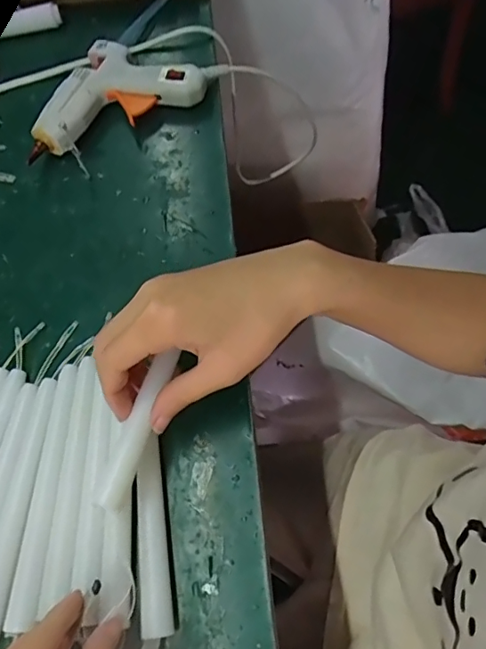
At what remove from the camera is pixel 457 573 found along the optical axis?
339 millimetres

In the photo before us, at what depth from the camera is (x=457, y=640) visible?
0.321m

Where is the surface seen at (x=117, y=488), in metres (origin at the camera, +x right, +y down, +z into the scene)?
(-0.073, 0.095, 0.296)

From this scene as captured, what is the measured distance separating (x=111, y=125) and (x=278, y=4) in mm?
362

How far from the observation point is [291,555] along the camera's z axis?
1.830 feet

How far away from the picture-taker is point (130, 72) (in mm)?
407

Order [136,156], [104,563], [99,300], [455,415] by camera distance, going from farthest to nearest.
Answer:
[455,415]
[136,156]
[99,300]
[104,563]

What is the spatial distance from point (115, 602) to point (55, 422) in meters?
0.111

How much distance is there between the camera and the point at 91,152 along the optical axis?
40.8 centimetres

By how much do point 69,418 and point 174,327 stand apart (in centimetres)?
12.1

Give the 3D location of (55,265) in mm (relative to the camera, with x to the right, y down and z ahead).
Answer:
(-137, -43, 372)

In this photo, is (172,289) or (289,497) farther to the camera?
(289,497)

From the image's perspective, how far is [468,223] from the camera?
4.327 ft

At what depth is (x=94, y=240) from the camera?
376 mm

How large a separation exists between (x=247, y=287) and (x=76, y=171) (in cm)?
22.5

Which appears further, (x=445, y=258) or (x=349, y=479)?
(x=445, y=258)

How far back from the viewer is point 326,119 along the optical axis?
82.1cm

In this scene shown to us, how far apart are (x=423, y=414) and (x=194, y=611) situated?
1.634 feet

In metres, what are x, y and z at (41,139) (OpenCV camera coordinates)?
(-0.155, -0.142, 0.391)

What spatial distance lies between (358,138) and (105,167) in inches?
23.17

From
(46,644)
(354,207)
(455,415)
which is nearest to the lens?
(46,644)

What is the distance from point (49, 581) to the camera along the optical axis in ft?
0.917

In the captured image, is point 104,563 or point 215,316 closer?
point 215,316
